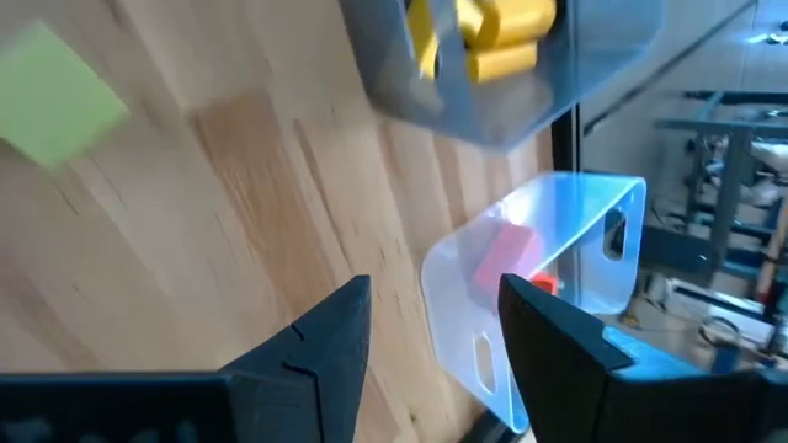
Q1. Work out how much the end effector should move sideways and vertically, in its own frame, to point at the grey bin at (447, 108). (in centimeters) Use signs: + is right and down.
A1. (1.0, -4.1)

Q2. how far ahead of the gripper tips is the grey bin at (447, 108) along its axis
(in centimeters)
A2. 8.8

